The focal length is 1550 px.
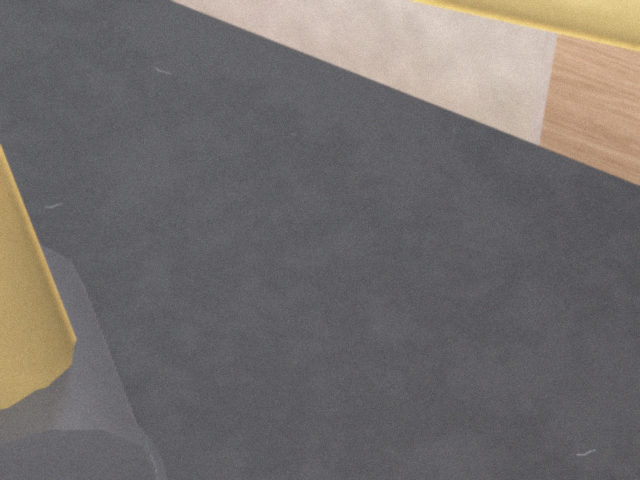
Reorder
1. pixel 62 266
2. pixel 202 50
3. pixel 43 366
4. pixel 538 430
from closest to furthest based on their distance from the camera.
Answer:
pixel 43 366, pixel 62 266, pixel 538 430, pixel 202 50

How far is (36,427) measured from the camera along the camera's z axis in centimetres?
58.2

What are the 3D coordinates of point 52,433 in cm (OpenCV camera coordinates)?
(-10.1, 7.3, 58.3)

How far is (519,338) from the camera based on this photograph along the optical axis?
31.86 inches

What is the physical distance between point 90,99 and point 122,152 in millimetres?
52

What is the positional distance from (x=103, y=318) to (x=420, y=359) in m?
0.167

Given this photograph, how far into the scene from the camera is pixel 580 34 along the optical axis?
0.427 meters

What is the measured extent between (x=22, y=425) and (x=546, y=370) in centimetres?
31.1

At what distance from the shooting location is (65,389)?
23.66 inches

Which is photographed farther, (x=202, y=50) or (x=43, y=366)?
(x=202, y=50)

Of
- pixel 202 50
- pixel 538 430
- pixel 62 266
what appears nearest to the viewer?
pixel 62 266

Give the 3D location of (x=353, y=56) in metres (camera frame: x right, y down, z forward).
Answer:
(0.042, -0.230, 1.940)

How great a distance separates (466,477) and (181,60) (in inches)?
13.68

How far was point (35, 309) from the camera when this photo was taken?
57.6cm

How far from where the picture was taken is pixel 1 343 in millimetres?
566

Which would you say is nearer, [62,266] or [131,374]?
[62,266]

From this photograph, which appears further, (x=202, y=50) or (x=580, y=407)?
(x=202, y=50)

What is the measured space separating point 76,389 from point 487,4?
26.4cm

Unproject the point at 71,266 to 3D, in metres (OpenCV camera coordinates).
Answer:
(-0.108, 0.012, 0.674)

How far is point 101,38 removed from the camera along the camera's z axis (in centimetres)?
97.4

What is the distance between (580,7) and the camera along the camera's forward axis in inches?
16.13

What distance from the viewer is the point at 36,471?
1.954 ft

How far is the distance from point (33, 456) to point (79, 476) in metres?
0.026
